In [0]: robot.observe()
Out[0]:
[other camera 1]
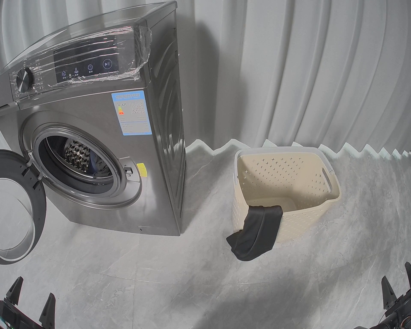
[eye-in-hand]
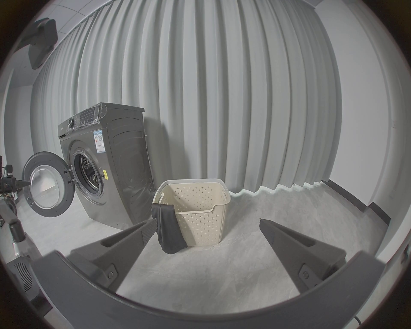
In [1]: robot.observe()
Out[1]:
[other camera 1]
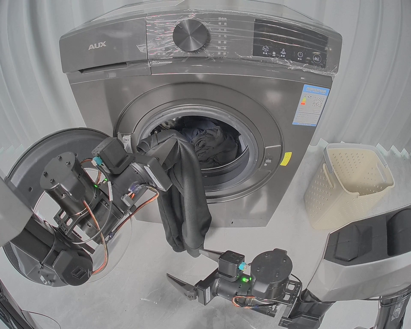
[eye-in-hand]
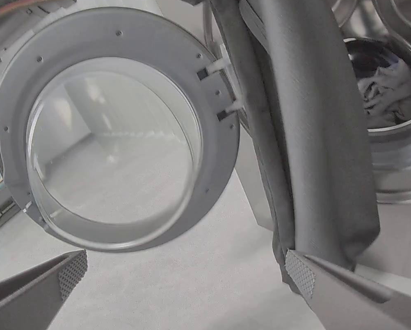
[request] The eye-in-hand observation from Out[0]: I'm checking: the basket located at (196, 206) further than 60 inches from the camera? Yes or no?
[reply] no
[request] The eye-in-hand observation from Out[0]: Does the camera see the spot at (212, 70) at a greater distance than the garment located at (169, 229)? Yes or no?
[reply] yes
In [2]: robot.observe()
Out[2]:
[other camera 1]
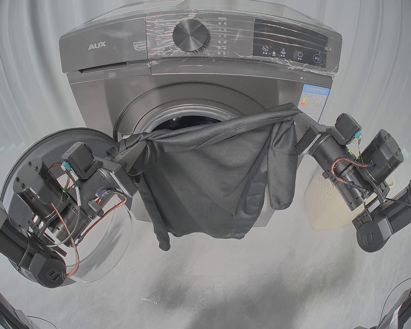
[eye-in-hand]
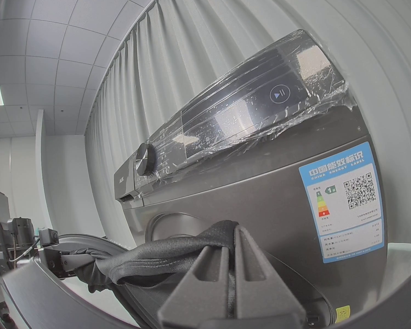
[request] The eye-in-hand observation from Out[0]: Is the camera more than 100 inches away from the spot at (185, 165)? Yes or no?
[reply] no
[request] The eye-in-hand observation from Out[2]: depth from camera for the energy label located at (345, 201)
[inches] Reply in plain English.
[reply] That's 3.4 inches.
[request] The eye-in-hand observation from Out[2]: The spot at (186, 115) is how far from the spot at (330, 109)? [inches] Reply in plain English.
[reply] Straight line: 6.8 inches.
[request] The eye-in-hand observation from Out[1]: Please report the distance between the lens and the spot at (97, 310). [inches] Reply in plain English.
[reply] The depth is 23.9 inches.
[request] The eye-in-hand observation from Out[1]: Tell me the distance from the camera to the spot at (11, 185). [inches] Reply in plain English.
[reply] 11.5 inches, roughly.
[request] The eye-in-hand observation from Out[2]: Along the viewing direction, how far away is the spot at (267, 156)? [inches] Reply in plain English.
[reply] I'd say 5.0 inches.
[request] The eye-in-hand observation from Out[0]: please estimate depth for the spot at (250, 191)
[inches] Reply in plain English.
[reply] It's 44.3 inches away.
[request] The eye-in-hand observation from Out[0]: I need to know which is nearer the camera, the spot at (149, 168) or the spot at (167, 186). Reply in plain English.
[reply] The spot at (167, 186), by the look of it.
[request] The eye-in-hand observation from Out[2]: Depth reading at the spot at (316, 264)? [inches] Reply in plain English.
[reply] Close to 4.3 inches.
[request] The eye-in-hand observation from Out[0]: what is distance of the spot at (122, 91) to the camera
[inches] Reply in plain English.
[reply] 32.1 inches.
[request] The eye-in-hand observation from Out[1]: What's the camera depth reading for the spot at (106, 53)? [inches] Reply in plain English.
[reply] It's roughly 10.6 inches from the lens.
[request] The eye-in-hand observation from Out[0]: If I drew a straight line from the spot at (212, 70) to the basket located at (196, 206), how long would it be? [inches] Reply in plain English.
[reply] It's about 41.6 inches.
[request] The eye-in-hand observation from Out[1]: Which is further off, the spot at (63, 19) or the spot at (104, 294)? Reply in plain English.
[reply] The spot at (104, 294) is the more distant one.
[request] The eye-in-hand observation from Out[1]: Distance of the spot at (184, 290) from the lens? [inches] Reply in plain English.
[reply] About 23.2 inches from the camera.
